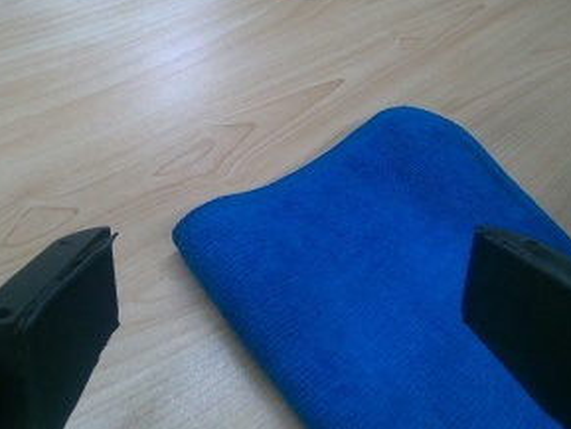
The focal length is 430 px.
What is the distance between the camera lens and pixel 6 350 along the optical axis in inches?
2.29

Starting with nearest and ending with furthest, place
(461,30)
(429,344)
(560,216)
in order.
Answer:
(429,344) → (560,216) → (461,30)

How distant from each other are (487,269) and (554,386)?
0.025 metres

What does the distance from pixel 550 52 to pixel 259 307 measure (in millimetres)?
309

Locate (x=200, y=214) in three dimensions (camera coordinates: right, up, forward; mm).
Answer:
(-33, 0, 163)

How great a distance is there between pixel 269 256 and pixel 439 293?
7.4 centimetres

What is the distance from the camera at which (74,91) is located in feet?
0.702

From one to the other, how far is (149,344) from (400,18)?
286 mm

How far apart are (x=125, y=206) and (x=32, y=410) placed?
0.420ft

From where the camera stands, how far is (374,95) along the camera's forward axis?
0.262 m

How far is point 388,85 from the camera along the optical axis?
10.62 inches

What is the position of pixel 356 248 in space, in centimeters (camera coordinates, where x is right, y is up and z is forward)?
(3.0, -1.4, 18.5)

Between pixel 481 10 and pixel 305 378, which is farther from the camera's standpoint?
pixel 481 10

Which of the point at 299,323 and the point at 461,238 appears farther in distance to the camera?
the point at 461,238

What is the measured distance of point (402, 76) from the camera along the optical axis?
0.279 meters

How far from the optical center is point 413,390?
15.2 cm

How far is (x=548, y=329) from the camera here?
8.0cm

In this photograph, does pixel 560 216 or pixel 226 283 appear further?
pixel 560 216

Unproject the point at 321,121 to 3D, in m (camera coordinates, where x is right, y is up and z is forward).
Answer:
(0.019, 0.051, 0.238)

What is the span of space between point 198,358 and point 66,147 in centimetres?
11.8

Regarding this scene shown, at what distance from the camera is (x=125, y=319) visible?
15.3 centimetres

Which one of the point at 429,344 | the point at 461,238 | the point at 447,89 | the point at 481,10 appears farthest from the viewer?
the point at 481,10

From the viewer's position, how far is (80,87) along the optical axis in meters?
0.217
